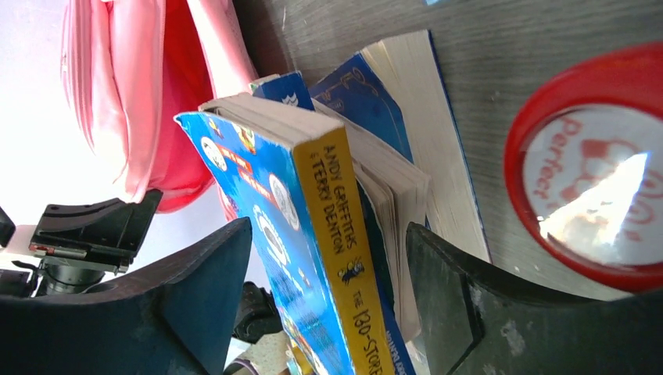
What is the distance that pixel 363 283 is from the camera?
0.426ft

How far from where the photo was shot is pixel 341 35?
0.736 feet

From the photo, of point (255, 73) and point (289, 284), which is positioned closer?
point (289, 284)

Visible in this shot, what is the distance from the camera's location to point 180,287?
7.9cm

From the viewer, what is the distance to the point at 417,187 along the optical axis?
0.497ft

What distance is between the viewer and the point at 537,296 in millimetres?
66

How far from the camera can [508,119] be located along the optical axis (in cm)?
14.0

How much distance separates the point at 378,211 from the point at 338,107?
88 mm

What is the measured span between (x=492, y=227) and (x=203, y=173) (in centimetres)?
40.9

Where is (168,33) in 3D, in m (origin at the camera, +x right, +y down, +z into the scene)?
(-0.178, -0.168, 0.362)

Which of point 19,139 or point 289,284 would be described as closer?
point 289,284

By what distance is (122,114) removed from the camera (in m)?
0.305

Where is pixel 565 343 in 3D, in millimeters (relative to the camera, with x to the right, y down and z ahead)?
(35, 24, 51)

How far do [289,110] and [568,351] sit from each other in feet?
0.362

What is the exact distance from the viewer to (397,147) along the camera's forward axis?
0.546 feet

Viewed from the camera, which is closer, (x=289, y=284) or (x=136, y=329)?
(x=136, y=329)

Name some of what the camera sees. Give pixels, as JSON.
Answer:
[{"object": "red-rimmed round lid", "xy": [594, 169]}]

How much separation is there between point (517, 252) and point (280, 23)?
0.870 ft
